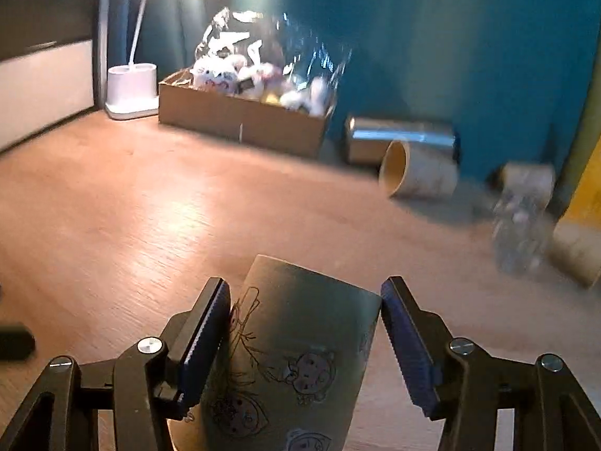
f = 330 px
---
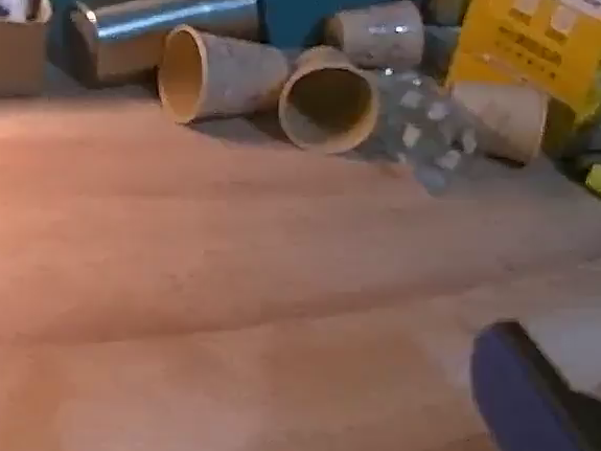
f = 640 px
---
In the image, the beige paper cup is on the left.
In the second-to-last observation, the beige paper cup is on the right.
